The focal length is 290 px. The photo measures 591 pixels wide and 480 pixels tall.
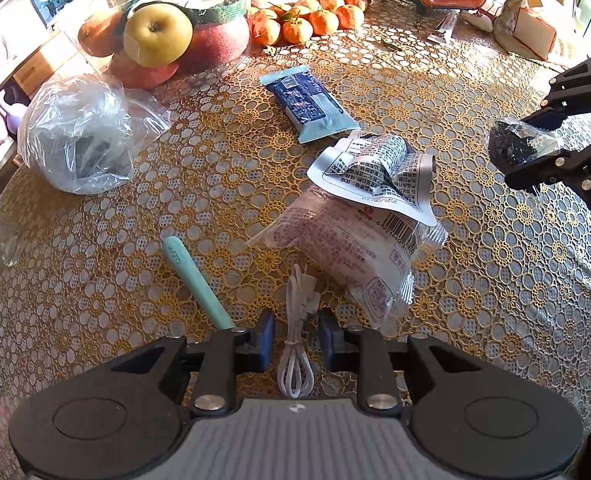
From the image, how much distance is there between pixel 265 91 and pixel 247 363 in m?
0.247

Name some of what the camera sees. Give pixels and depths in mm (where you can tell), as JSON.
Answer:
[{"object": "lace tablecloth", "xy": [142, 228]}, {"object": "blue snack bar", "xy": [307, 101], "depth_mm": 223}, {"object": "fruit bowl", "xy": [205, 35], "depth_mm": 231}, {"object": "tied white cable", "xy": [295, 337]}, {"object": "crumpled white pouch", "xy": [377, 172], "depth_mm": 146}, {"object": "mint-green stick", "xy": [197, 286], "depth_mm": 175}]

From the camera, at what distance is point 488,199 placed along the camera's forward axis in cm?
19.1

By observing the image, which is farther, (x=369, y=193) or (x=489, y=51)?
(x=489, y=51)

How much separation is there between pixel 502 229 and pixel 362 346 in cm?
16.8

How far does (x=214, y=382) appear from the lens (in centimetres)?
6.7

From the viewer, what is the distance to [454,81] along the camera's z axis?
0.823 feet

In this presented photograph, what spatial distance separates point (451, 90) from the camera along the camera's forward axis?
24.4 cm

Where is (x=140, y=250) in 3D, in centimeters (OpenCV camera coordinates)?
(-11.6, 0.8, 19.8)

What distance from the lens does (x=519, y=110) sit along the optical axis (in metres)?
0.231

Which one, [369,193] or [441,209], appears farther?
[441,209]

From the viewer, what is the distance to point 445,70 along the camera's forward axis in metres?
0.260

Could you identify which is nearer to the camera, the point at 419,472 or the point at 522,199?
the point at 419,472

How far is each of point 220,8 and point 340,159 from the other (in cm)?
22.1

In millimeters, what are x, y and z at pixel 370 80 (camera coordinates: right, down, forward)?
(74, -158, 253)

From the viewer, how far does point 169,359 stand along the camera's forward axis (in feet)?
0.250

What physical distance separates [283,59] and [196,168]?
0.165 metres

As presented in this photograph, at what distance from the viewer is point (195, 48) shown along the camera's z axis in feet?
0.793
